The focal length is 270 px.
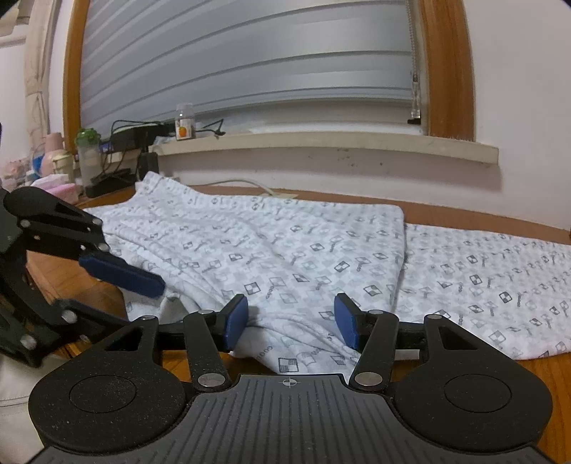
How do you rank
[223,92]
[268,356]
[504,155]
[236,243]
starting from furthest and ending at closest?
[223,92]
[504,155]
[236,243]
[268,356]

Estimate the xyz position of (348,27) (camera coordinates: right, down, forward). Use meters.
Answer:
(0.112, -0.414, 0.383)

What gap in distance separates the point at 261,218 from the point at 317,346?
0.682 feet

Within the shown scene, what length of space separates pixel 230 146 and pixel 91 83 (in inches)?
38.32

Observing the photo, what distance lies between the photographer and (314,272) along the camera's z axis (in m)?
0.187

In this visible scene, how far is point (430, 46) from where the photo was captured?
283 millimetres

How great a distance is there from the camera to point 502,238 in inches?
9.47

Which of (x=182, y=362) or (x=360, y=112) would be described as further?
(x=360, y=112)

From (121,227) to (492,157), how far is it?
0.503m

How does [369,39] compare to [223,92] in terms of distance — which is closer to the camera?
[369,39]

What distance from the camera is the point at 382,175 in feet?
1.353

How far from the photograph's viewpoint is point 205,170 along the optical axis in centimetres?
57.5

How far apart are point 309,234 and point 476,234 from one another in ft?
0.660

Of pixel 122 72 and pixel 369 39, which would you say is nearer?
pixel 369 39

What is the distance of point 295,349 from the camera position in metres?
0.110

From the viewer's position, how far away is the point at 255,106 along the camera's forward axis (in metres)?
0.541

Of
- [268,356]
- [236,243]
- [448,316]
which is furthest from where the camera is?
[236,243]

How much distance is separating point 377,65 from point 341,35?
3.86 inches

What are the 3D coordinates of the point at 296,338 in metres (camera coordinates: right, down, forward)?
(0.002, 0.044, 0.115)

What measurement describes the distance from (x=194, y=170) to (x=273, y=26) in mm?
386

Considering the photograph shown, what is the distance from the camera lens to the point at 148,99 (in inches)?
25.89

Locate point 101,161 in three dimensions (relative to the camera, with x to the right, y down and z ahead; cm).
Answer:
(-61.3, -25.7, 67.3)

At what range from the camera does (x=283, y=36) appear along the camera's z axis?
1.450ft
